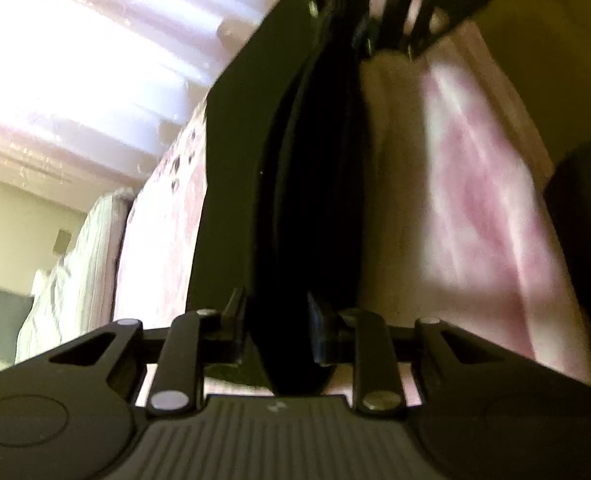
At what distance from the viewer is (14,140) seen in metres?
1.627

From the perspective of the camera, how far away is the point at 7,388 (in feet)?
0.178

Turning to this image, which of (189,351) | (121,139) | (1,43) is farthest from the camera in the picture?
(121,139)

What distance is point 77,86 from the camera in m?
1.383

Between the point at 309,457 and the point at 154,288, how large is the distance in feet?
2.160

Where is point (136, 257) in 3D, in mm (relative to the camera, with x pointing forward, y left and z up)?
(840, 383, -44)

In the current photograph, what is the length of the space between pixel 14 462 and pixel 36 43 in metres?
1.750

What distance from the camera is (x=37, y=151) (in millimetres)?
1736

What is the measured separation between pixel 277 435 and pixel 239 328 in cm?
6.2

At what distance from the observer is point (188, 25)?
1180 mm

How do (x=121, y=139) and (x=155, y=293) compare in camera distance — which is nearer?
(x=155, y=293)

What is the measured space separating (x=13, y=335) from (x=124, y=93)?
1507 millimetres

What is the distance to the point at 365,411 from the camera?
6.5 centimetres

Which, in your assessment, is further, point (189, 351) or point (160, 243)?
point (160, 243)

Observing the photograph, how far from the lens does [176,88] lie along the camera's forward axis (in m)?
1.453

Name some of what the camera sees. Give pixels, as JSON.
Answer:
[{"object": "folded black garment", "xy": [284, 191]}, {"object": "brown floor", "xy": [575, 36]}, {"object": "pink bed cover", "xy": [468, 201]}]

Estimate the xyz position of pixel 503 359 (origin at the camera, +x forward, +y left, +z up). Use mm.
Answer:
(76, -50, -29)

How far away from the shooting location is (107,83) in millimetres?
1389
